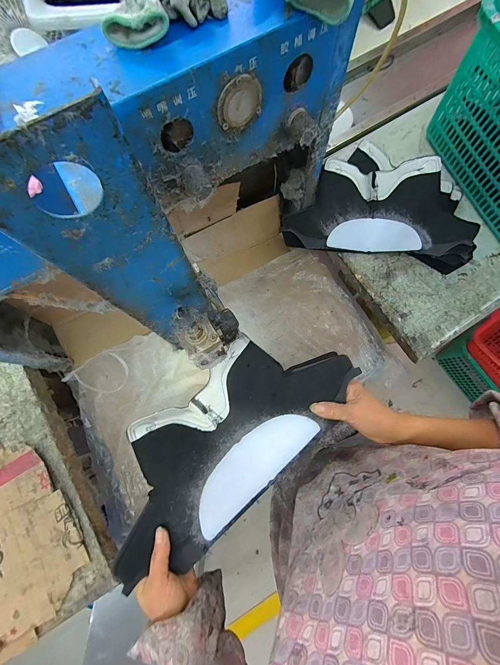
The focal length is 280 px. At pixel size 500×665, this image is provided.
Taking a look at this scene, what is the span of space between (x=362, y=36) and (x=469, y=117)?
454mm

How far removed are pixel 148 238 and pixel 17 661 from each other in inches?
65.43

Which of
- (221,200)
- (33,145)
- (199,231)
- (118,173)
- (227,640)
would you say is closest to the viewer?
(33,145)

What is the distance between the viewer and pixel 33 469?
0.515 metres

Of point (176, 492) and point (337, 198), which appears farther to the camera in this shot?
point (337, 198)

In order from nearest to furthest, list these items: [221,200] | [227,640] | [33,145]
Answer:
[33,145] → [227,640] → [221,200]

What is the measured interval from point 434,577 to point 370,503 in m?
0.101

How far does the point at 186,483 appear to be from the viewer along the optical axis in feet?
1.223

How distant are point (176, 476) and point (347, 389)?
0.257 m

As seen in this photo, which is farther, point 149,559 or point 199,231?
point 199,231

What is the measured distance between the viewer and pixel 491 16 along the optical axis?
45.5 centimetres

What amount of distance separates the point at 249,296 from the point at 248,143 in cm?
32.8

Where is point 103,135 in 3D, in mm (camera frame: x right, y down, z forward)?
(-51, -69, 98)

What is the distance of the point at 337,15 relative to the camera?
10.82 inches

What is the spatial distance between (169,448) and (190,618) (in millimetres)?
177

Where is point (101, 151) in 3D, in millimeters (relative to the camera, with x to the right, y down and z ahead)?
(-54, -66, 103)

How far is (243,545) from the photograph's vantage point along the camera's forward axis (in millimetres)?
1116

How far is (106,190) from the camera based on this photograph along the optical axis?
11.7 cm

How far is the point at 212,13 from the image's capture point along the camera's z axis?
0.917 ft

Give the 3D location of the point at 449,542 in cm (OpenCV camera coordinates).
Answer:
(13.0, 13.7, 18.4)

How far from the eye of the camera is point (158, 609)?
30.6 cm

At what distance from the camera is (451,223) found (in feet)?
1.854

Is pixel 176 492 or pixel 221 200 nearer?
pixel 176 492
